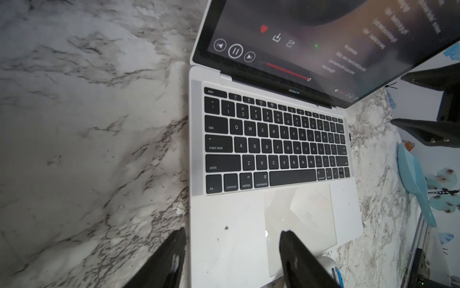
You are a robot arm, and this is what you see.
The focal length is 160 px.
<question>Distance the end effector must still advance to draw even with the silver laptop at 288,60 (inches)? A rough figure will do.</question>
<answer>Around 5 in forward.</answer>
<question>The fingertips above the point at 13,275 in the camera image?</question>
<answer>Yes.</answer>
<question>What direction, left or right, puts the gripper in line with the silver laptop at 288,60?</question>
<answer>right</answer>
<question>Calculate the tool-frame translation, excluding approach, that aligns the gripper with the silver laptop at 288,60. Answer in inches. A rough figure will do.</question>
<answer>Move 2 in right and 3 in up.</answer>
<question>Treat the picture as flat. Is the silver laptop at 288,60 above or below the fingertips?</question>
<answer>In the picture, the silver laptop at 288,60 is above the fingertips.</answer>
